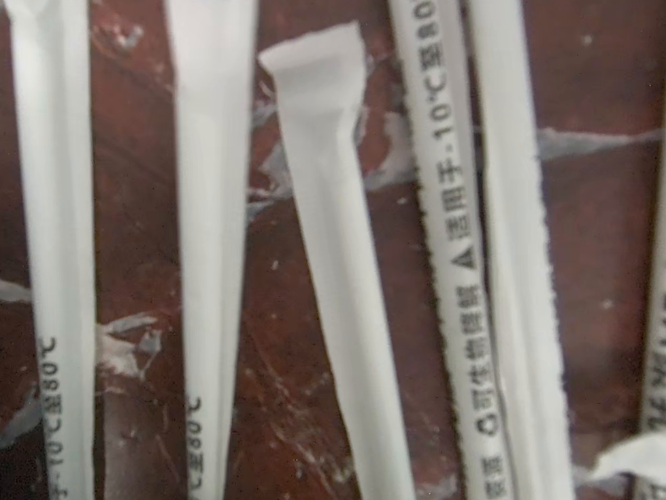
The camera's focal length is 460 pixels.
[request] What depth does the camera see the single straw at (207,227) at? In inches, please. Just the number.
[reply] 3.2
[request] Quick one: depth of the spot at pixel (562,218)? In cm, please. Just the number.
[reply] 9.9
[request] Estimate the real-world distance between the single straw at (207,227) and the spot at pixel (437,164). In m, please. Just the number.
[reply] 0.042
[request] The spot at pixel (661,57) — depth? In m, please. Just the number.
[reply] 0.099
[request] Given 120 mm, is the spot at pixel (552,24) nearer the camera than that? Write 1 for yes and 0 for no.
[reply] 1
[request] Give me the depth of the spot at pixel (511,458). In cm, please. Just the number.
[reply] 10.2
